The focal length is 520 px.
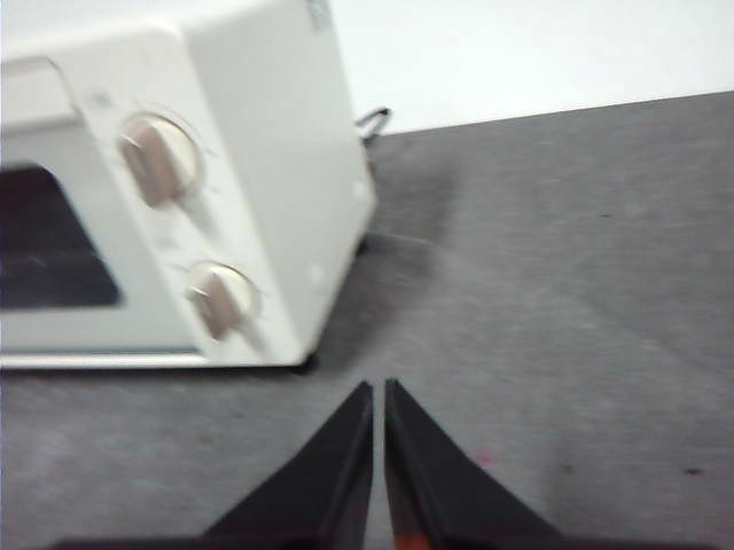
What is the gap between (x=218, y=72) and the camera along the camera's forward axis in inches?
8.72

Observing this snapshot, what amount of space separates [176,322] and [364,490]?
225mm

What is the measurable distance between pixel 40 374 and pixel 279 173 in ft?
0.844

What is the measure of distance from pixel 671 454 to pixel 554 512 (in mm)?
61

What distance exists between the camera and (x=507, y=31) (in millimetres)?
615

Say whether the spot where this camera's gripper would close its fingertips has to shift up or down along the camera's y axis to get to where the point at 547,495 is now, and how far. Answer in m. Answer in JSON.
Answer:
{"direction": "down", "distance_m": 0.068}

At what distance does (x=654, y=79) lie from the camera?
61.2cm

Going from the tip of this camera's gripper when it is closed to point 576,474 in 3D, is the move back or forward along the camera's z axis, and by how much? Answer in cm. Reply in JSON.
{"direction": "forward", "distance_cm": 11.1}

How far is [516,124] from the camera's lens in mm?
651

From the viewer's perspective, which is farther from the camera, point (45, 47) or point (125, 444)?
point (125, 444)

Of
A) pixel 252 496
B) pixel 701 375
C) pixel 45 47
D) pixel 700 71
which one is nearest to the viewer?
pixel 252 496

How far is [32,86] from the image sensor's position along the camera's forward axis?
0.749ft

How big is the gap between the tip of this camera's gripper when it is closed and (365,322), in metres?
0.237

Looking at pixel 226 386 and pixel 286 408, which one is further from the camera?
pixel 226 386

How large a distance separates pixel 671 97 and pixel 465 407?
1.758ft

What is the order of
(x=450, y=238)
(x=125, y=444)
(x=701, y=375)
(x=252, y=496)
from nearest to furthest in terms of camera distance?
(x=252, y=496), (x=701, y=375), (x=125, y=444), (x=450, y=238)

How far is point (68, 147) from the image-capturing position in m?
0.242

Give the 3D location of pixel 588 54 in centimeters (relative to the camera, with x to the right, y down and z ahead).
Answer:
(25.0, -25.8, 61.1)

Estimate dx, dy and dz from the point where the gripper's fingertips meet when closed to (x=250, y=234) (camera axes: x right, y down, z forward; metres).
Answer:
(-0.061, -0.048, 0.126)

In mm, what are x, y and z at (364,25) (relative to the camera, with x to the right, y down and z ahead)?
(-15, -308, 644)

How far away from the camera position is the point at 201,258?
0.855 ft

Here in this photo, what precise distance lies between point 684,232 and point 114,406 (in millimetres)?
411

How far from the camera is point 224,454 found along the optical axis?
285 mm

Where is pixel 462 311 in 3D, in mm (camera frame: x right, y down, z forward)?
(59, 26, 350)

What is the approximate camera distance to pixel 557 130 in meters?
0.602

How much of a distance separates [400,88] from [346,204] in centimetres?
36.7

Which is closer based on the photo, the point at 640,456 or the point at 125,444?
the point at 640,456
